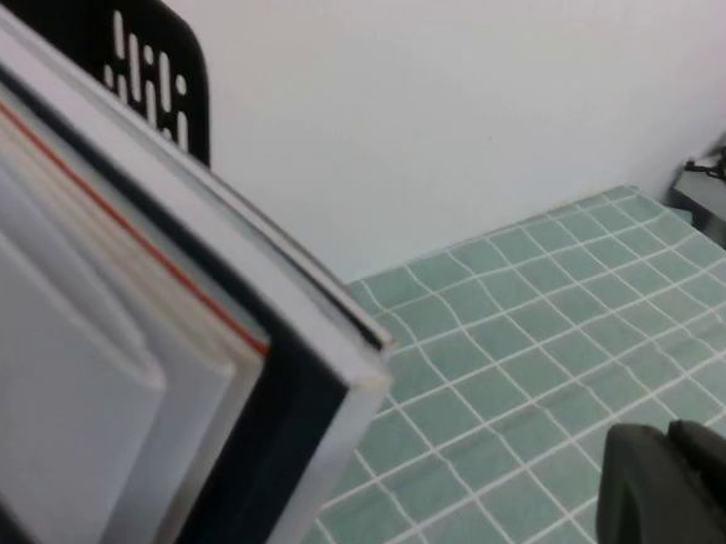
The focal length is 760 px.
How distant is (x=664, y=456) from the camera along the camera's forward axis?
0.100 meters

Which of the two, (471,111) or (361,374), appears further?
(471,111)

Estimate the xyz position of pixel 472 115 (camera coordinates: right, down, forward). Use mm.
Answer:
(82, -118, 572)

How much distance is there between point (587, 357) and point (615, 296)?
10.4 cm

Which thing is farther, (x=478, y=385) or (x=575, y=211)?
(x=575, y=211)

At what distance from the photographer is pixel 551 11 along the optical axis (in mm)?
556

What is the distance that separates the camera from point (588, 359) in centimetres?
63.4

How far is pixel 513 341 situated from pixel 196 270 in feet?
1.669

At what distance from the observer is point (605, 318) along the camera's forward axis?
2.241 ft

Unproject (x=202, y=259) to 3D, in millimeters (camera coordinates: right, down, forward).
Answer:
(-31, -2, 149)

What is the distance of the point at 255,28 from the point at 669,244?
570 mm

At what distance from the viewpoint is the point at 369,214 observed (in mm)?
565

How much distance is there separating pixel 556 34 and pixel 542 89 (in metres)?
0.048

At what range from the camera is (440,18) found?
48.3 centimetres

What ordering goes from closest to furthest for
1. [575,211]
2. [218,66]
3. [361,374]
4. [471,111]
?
1. [361,374]
2. [218,66]
3. [471,111]
4. [575,211]

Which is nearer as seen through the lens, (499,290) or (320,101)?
(320,101)

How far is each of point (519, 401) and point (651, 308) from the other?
0.701 ft

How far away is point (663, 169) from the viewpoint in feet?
2.890

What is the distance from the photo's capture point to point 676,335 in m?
0.686

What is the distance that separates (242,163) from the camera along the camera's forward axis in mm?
449

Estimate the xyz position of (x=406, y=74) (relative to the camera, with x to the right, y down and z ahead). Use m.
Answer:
(0.028, -0.129, 0.495)

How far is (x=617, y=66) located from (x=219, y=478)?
0.612m

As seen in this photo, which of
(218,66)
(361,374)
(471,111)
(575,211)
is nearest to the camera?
(361,374)
